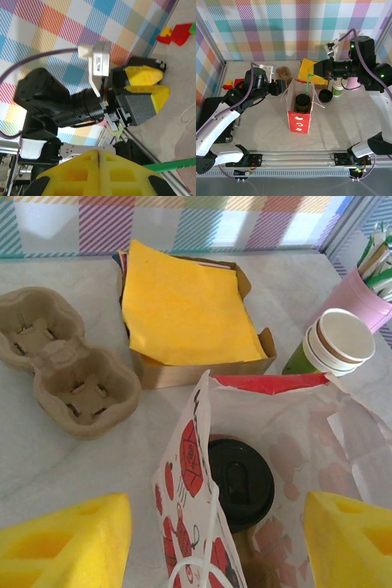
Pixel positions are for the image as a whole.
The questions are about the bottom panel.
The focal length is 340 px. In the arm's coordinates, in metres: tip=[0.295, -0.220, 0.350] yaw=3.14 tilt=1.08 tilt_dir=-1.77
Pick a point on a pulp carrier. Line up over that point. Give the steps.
Pulp carrier: at (56, 361)
Spot straight below the gripper: (109, 583)
Offset right in the image ≈ -0.100 m
Offset up in the image ≈ 0.217 m
Image right, in the arm's axes = (cos(yaw), sin(yaw)) = (cos(3.14), sin(3.14)) = (-1.000, 0.002)
Image up, in the arm's axes = (-sin(yaw), cos(yaw)) = (-0.002, -1.000)
Move = offset right × image right + offset up × image up = -0.100 × (-1.000, 0.002) + 0.217 × (-0.002, -1.000) = (0.100, -0.217) m
New position = tip + move = (0.295, -0.220) + (0.100, -0.217) = (0.395, -0.437) m
Length of the move = √(0.100² + (-0.217)²) = 0.239 m
Lined up before the move (within 0.02 m)? 0.239 ≥ 0.02, so no
